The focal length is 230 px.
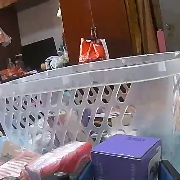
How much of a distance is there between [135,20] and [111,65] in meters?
2.257

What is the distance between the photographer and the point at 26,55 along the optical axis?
3238 mm

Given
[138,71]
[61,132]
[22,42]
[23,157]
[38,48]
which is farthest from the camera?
[22,42]

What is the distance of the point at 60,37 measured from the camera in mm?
3208

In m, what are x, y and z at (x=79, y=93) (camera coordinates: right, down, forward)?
(-0.011, 0.003, 0.241)

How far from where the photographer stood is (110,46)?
2469mm

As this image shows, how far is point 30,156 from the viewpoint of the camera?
24.1 centimetres

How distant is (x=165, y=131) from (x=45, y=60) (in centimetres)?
293.3

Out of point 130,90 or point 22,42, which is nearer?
point 130,90

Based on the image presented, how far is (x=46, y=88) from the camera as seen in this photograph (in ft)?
0.824

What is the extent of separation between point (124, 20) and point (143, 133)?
89.99 inches

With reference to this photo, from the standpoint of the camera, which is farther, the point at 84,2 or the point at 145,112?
the point at 84,2

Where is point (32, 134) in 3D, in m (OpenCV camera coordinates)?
(-0.079, 0.058, 0.300)

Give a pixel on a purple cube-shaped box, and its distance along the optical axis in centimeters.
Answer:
(127, 169), 11.4 centimeters

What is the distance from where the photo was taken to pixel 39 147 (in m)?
0.302

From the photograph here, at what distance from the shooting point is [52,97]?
0.258 metres

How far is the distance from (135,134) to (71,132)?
7.8 cm

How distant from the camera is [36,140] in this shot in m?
0.300
